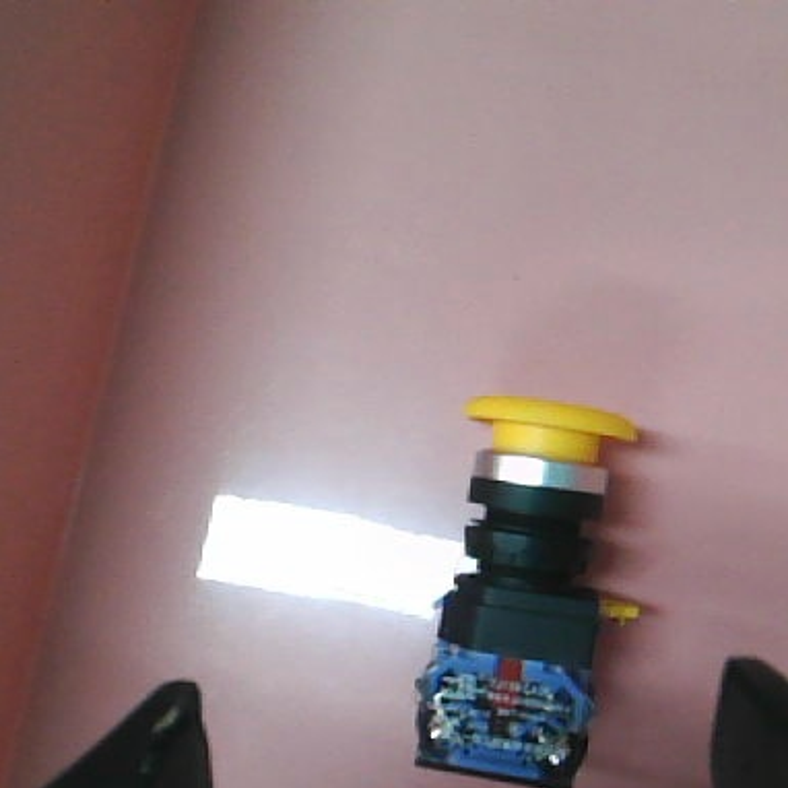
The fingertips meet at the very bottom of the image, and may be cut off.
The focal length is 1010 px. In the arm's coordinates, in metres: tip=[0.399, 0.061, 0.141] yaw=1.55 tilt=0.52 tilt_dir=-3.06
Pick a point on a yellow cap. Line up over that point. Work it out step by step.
Yellow cap: at (539, 428)
Spot straight below the gripper: (503, 698)
Offset right in the picture ≈ 0.010 m
Offset up in the picture ≈ 0.054 m
Picture right, in the arm's axes = (cos(yaw), sin(yaw)) = (cos(1.55), sin(1.55)) = (0.021, 1.000)
Picture up, in the arm's axes = (-sin(yaw), cos(yaw)) = (-1.000, 0.021)
Move = offset right * picture right + offset up * picture up = 0.010 * (0.021, 1.000) + 0.054 * (-1.000, 0.021) = (-0.054, 0.011) m
Target = tip + move = (0.399, 0.061) + (-0.054, 0.011) = (0.345, 0.072) m
Distance to move = sqrt((-0.054)^2 + 0.011^2) = 0.055 m
Lined up before moving (within 0.02 m)? 0.055 >= 0.02, so no
